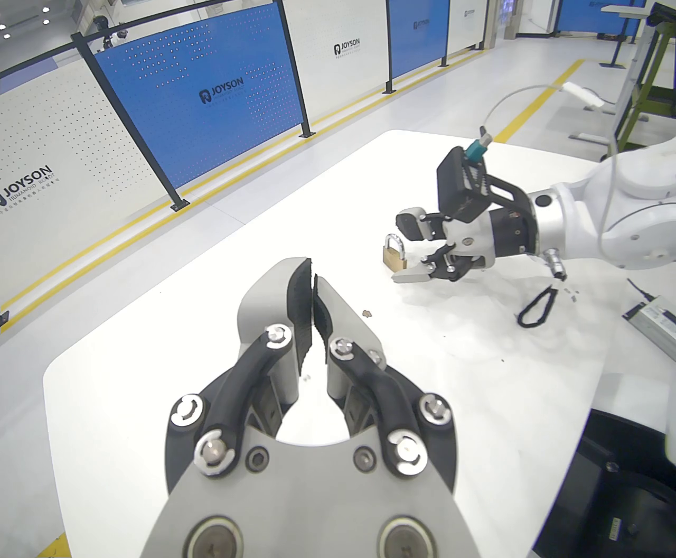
<question>The padlock at pixel [393, 254] — depth? Answer in a sentence.</question>
<answer>From the lens, the padlock at pixel [393, 254] is about 0.36 m away.</answer>
<question>Please identify which of point [130, 444] and point [287, 106] is nearest the camera. Answer in a sentence.</question>
<answer>Comparing how far point [130, 444] and point [287, 106] are from the camera, the nearer is point [130, 444].</answer>
<question>What is the distance between the camera and point [378, 126]? Answer in a sentence.</question>
<answer>The distance from the camera to point [378, 126] comes out to 2.41 m.</answer>
<question>Please determine how far apart point [287, 106] and the padlock at pixel [393, 254] are. Answer in a sentence.</question>
<answer>The distance separating point [287, 106] and the padlock at pixel [393, 254] is roughly 2.55 m.</answer>
<question>Am I right that point [394, 123] is closer to the camera than point [143, 487], or not? True or false?</question>
<answer>false</answer>
<question>Which sits in front relative to the camera, point [233, 151] or point [465, 362]? Answer in a sentence.</question>
<answer>Between point [233, 151] and point [465, 362], the one more in the foreground is point [465, 362].</answer>
